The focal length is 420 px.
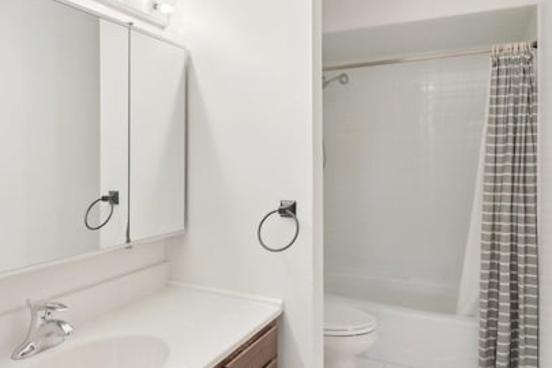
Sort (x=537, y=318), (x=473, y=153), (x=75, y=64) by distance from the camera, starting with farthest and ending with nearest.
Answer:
(x=473, y=153), (x=537, y=318), (x=75, y=64)

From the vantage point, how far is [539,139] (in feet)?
7.36

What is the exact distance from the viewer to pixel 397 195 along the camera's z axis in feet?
11.3

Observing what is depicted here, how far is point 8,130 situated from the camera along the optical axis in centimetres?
126

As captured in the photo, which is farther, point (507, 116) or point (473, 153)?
point (473, 153)

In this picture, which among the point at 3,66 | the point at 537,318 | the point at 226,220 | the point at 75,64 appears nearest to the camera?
the point at 3,66

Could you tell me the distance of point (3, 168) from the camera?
1249 millimetres

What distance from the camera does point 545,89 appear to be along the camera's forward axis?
2.02 metres

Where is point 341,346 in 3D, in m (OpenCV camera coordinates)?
(0.34, 0.84, 2.21)

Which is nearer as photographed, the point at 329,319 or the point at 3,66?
the point at 3,66

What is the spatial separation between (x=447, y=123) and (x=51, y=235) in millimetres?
2851

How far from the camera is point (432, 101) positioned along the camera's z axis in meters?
3.25

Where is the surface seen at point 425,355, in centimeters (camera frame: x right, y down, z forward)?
(95, 108, 271)

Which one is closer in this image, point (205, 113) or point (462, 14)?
point (205, 113)

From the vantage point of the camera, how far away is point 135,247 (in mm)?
1790

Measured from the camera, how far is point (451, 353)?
2.65 m

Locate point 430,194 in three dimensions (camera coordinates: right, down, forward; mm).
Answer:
(1220, 75, 3315)

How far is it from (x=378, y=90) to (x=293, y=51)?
201 cm

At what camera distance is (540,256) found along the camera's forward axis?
88.2 inches

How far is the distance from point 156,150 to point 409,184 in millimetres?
2286

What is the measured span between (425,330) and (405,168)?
1266 millimetres

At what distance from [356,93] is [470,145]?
3.25 feet

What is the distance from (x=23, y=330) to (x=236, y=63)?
4.03ft
